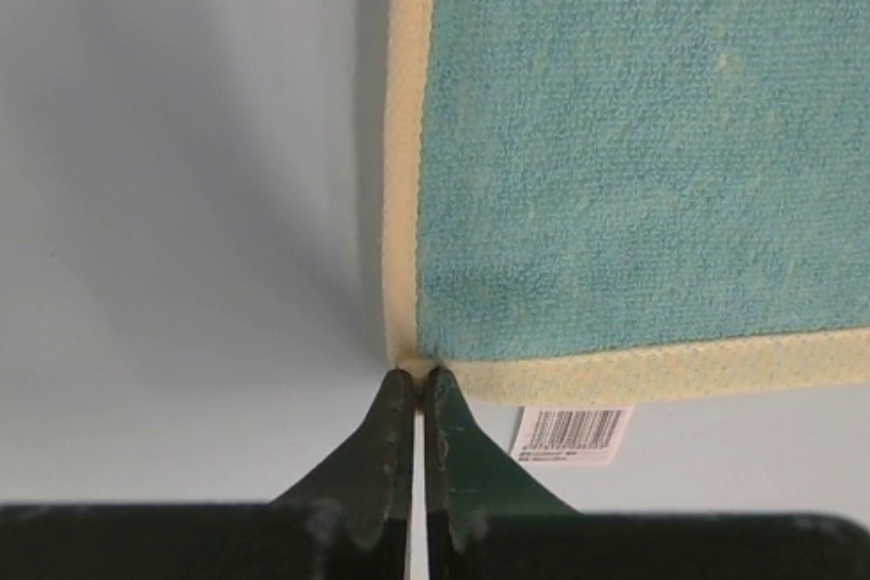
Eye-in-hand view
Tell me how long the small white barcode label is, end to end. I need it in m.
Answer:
0.028 meters
